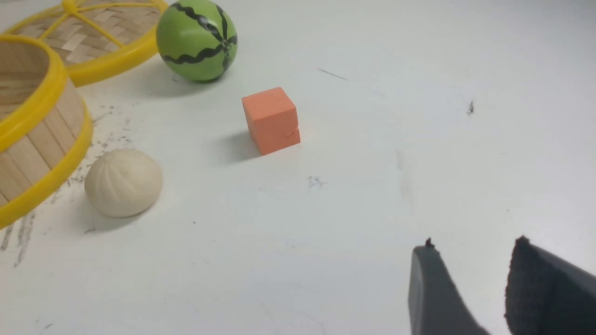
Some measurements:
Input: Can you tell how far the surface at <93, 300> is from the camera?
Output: Looks like 25.9 cm.
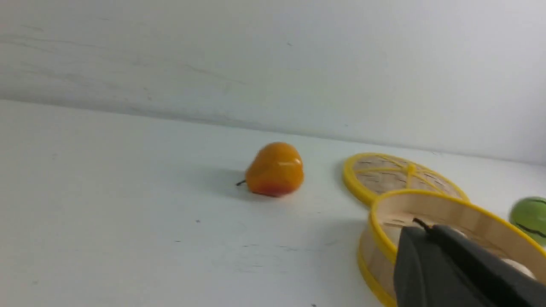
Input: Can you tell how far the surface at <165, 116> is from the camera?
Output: Looks like 76.0 cm.
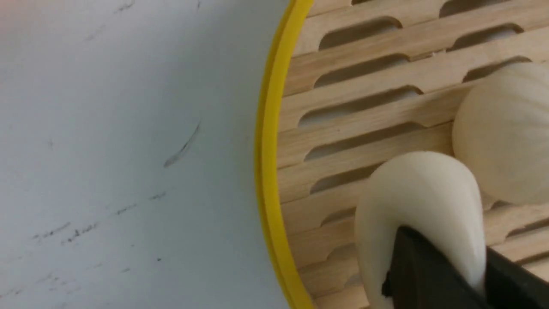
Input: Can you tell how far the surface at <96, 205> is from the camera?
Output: Looks like 18.9 cm.
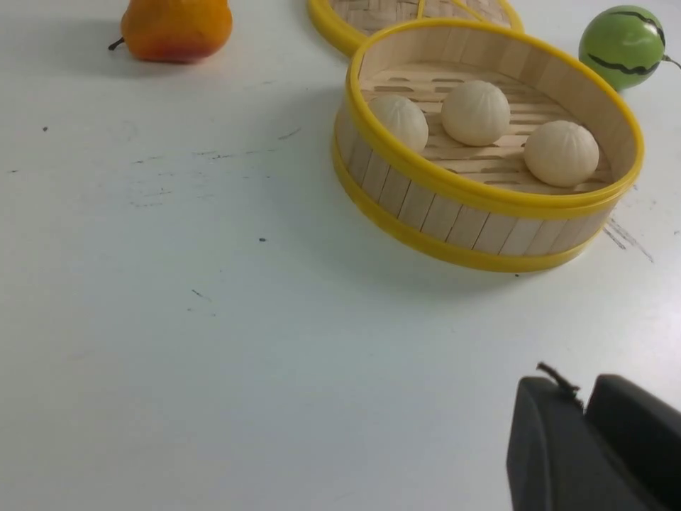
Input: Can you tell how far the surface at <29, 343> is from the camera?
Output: Looks like 34.0 cm.
